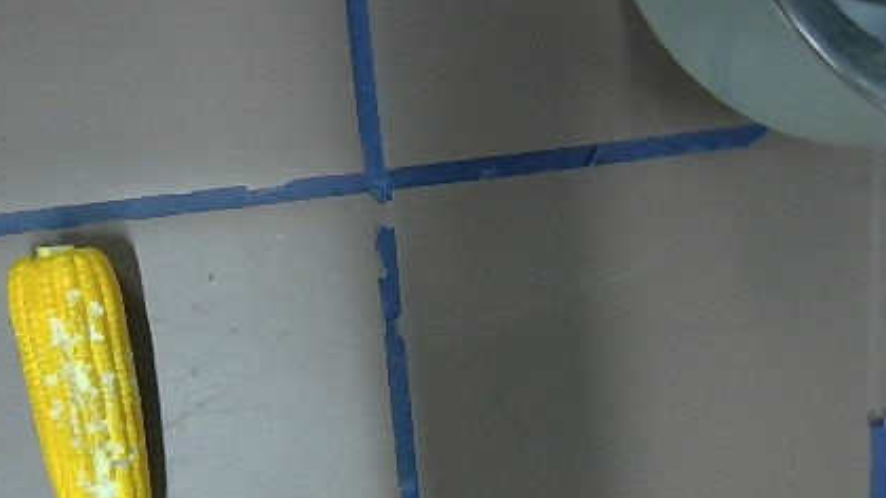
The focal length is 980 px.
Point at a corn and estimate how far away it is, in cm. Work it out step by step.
Position in the image: (68, 321)
Opposite edges: (41, 437), (143, 418)
Span in the image = sqrt((143 - 41)^2 + (437 - 418)^2) = 104 px
Actual span ≈ 4.7 cm
Distance = focal length * actual span / span in the image = 980 * 4.7 / 104 = 44.3 cm
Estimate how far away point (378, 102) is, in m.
0.455
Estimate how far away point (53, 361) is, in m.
0.437
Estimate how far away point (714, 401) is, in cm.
48.8
